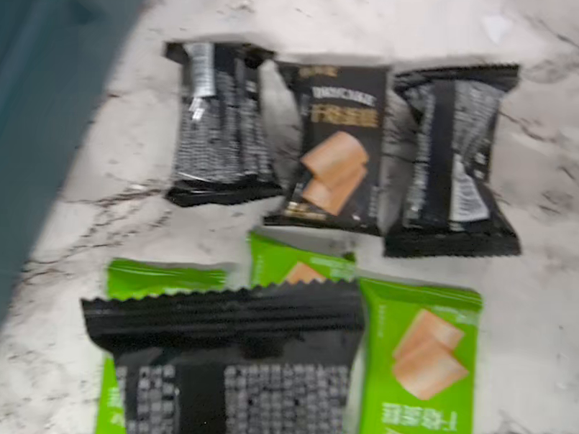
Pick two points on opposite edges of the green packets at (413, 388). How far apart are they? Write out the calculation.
Physical size ≈ 4.3 cm
Edges: (364, 386), (472, 392)
Size in the image = √((472 − 364)² + (392 − 386)²) = 108 px
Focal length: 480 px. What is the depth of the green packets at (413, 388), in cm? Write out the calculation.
Depth = focal length × physical size / size in the image = 480 × 4.3 / 108 = 19.1 cm
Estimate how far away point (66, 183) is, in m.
0.231
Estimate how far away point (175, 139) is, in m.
0.235
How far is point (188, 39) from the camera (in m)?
0.244
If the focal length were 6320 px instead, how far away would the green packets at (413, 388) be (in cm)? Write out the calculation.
Depth = focal length × physical size / size in the image = 6320 × 4.3 / 108 = 251.6 cm
